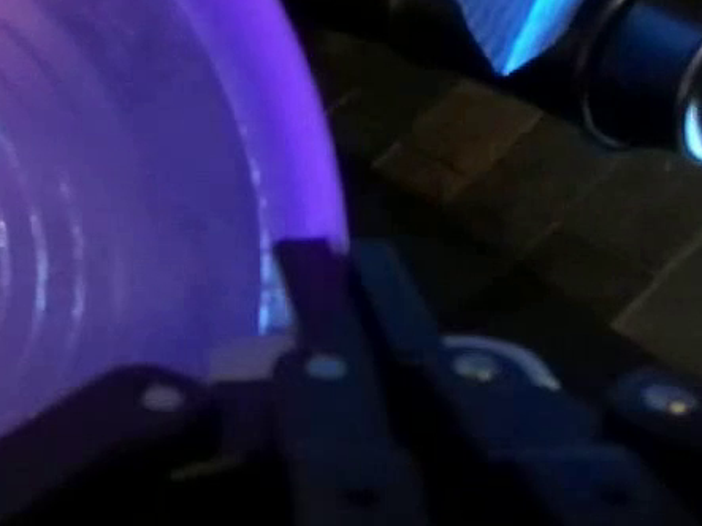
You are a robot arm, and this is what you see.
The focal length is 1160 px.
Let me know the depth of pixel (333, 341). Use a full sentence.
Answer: From the viewpoint of this photo, pixel (333, 341) is 14.0 centimeters away.
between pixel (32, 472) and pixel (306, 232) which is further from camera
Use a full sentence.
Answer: Comparing how far pixel (32, 472) and pixel (306, 232) are from the camera, the farther is pixel (306, 232).
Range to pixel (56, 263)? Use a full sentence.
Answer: Looking through the camera, pixel (56, 263) is about 19.1 centimeters away.
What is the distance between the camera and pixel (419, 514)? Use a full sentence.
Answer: From the lens, pixel (419, 514) is about 10.0 centimeters away.
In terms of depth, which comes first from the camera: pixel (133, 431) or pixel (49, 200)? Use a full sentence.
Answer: Out of pixel (133, 431) and pixel (49, 200), closest to the camera is pixel (133, 431).
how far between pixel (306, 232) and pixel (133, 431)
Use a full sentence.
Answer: The estimated distance from pixel (133, 431) to pixel (306, 232) is 8.4 centimeters.
